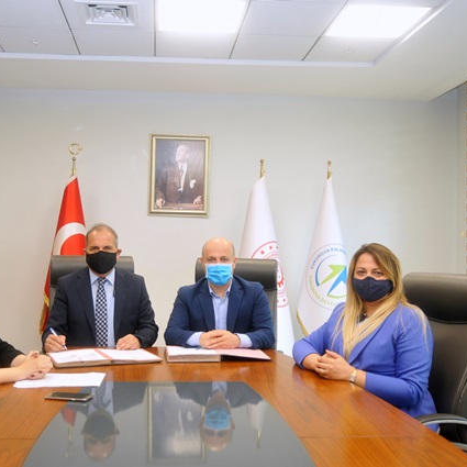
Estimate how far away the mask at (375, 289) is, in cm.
214.0
